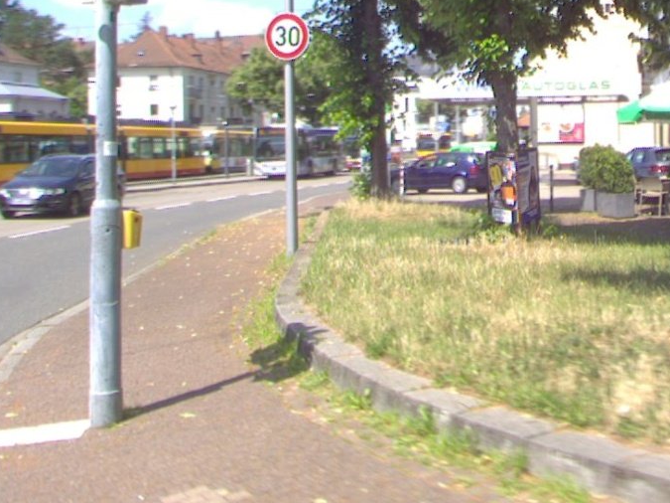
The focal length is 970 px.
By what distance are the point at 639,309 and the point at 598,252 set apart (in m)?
4.11

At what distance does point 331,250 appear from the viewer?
11199 mm

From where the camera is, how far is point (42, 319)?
974cm

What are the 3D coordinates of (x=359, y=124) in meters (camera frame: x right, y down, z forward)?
(0.55, -2.59, 20.95)

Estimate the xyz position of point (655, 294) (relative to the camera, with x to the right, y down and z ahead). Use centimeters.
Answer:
(252, 34, 745)

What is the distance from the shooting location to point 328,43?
2058 centimetres

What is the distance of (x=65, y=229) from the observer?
21.2 metres

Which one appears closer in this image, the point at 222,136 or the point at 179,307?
the point at 179,307

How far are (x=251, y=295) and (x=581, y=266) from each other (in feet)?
10.5

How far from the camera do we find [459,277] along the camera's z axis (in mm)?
8943

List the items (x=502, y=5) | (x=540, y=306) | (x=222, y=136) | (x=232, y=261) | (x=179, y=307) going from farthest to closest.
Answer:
(x=222, y=136) > (x=232, y=261) > (x=502, y=5) > (x=179, y=307) > (x=540, y=306)

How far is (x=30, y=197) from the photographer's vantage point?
82.9 feet

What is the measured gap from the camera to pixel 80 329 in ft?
28.2

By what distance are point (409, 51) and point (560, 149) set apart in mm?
47203

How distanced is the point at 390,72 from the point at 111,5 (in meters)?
16.6

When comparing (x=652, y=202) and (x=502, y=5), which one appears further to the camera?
(x=652, y=202)

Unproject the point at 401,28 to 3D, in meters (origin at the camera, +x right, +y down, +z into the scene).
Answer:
(1.47, -4.71, 21.27)

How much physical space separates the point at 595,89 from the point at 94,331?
108 ft

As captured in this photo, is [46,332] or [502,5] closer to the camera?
[46,332]

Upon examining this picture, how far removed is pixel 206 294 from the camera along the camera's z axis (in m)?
10.1

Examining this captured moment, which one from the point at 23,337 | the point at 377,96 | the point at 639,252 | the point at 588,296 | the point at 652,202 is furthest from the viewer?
the point at 652,202

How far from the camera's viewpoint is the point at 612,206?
19.1 meters

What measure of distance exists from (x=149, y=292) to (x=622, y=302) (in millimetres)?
5279
